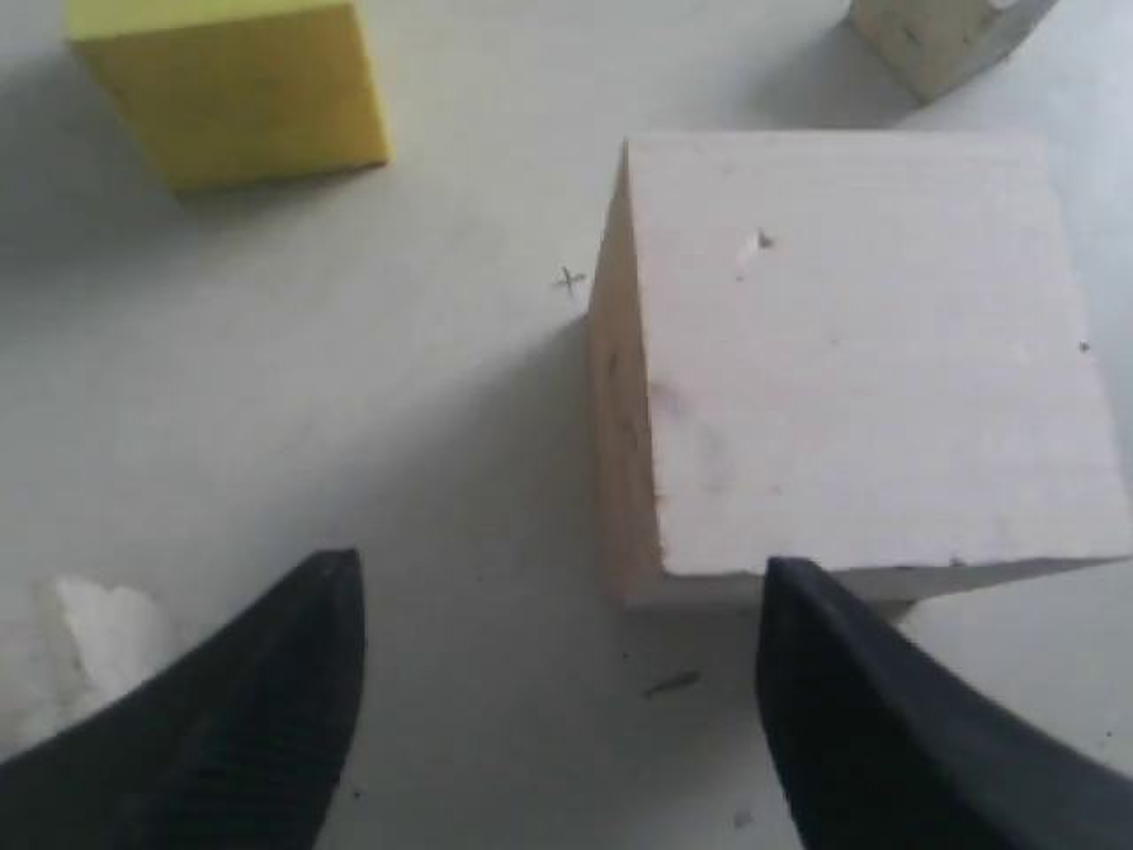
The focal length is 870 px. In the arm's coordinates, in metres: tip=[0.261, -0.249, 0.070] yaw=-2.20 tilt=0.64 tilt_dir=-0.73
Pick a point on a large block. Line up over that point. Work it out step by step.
Large block: pixel (847, 379)
Where the gripper would land: (537, 625)
Error right in the image ≈ 0.046 m
Error up in the image ≈ 0.039 m
Image right, in the arm's axes = (cos(yaw), sin(yaw)) = (cos(-2.20), sin(-2.20)) = (-0.589, -0.808)
Image up, in the arm's axes = (-sin(yaw), cos(yaw)) = (0.808, -0.589)
Move = error right × image right + error up × image up = 0.046 × (-0.589, -0.808) + 0.039 × (0.808, -0.589) = (0.004, -0.060) m
Goal = tip + move = (0.261, -0.249) + (0.004, -0.060) = (0.265, -0.309) m
Distance to move = √(0.004² + (-0.060)²) = 0.060 m
Lined up before moving (within 0.02 m)? 0.060 ≥ 0.02, so no
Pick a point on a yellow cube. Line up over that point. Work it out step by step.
Yellow cube: pixel (234, 92)
Where the gripper would land: (537, 625)
Error right in the image ≈ -0.075 m
Error up in the image ≈ 0.121 m
Image right, in the arm's axes = (cos(yaw), sin(yaw)) = (cos(-2.20), sin(-2.20)) = (-0.589, -0.808)
Image up, in the arm's axes = (-sin(yaw), cos(yaw)) = (0.808, -0.589)
Move = error right × image right + error up × image up = -0.075 × (-0.589, -0.808) + 0.121 × (0.808, -0.589) = (0.142, -0.011) m
Goal = tip + move = (0.261, -0.249) + (0.142, -0.011) = (0.403, -0.260) m
Distance to move = √(0.142² + (-0.011)²) = 0.142 m
Lined up before moving (within 0.02 m)? 0.142 ≥ 0.02, so no
